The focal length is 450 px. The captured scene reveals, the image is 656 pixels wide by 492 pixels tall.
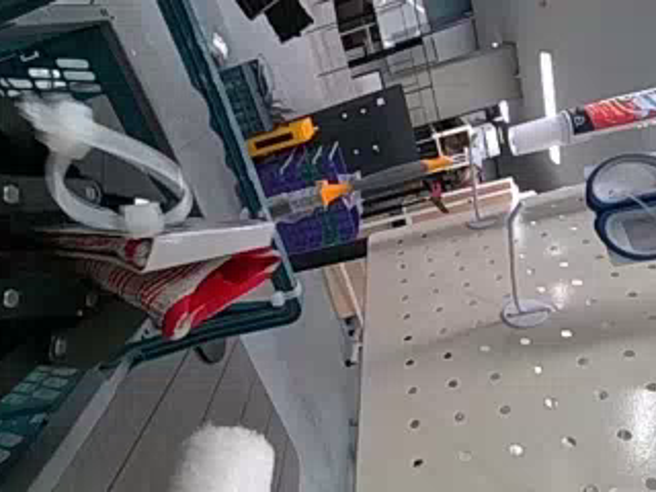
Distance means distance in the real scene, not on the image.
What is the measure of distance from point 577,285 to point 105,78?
40.7cm

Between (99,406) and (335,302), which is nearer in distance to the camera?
(99,406)

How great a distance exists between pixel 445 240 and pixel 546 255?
0.111m

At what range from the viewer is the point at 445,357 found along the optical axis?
333 mm

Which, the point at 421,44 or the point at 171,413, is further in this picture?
the point at 421,44

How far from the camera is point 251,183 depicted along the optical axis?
0.226m

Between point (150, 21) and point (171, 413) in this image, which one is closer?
point (171, 413)

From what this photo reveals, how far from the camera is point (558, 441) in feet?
0.802

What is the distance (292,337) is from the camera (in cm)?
259.9

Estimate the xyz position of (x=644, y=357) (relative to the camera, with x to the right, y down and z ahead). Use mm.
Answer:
(204, 72, 273)

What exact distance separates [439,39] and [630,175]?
6058 mm

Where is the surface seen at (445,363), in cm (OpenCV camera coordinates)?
(8.8, 8.8, 32.5)

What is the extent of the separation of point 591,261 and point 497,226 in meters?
0.118

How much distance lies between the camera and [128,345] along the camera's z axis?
0.272 meters

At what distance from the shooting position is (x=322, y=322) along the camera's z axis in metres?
3.217

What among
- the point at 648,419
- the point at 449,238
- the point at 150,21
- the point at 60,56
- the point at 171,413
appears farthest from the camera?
the point at 150,21

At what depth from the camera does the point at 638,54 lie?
297.1cm

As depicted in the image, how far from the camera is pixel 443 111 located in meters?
5.297

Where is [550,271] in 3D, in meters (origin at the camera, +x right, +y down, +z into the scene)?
(0.195, 0.023, 0.379)

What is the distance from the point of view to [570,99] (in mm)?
4083

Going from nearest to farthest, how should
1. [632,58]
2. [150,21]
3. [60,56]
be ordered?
[60,56], [150,21], [632,58]

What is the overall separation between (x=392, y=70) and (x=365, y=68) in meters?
0.328

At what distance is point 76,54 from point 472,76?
556.0 cm
